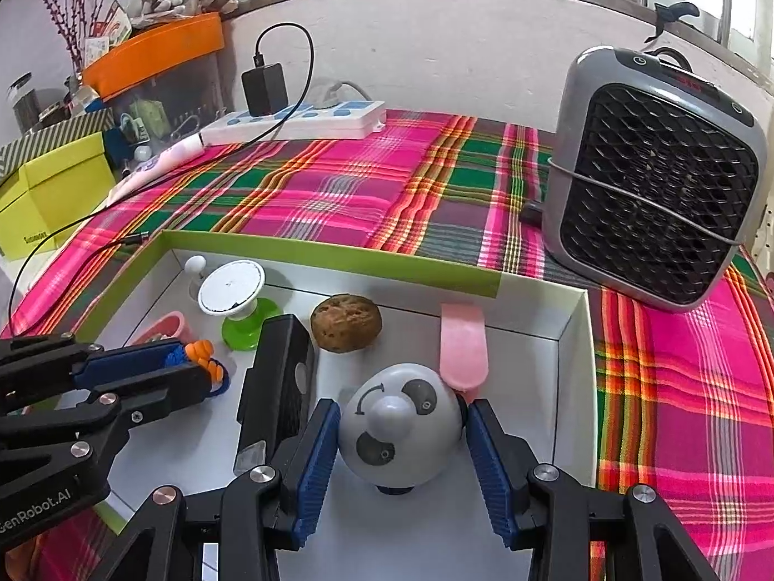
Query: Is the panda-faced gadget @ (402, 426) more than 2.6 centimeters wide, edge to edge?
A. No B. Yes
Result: B. Yes
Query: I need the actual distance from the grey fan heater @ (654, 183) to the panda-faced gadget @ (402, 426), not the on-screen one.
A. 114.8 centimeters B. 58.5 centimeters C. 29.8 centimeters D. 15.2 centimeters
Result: D. 15.2 centimeters
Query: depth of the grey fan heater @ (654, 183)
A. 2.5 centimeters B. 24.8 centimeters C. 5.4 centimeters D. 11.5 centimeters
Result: D. 11.5 centimeters
